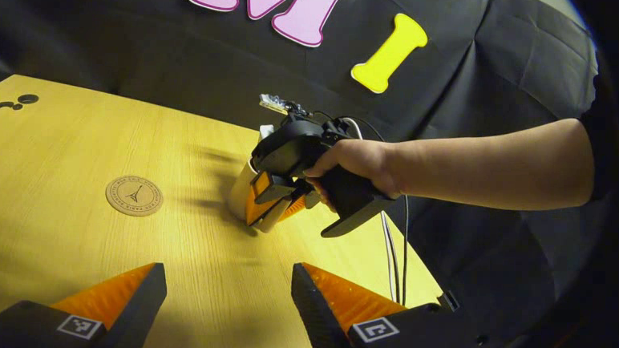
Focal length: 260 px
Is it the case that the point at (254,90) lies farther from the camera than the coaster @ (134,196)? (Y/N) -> Y
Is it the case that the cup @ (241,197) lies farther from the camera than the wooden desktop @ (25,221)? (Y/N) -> Y
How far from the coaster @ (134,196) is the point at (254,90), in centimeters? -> ~43.5cm
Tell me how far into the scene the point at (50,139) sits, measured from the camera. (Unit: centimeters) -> ~26.2cm
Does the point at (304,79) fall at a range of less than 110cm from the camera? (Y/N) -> Y
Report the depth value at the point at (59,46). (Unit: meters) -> ~0.293m
